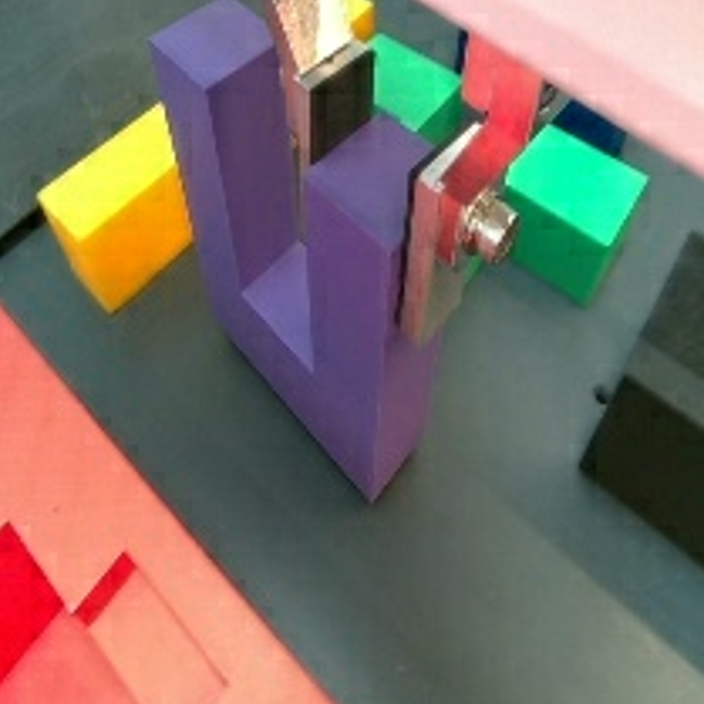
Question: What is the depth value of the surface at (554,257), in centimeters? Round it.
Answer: 25

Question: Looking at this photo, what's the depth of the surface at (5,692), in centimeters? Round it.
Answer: 17

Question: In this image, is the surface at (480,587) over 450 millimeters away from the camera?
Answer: no

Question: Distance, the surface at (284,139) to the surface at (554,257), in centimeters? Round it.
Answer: 13

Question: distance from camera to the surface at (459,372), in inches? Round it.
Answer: 9

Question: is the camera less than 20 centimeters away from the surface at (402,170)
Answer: yes

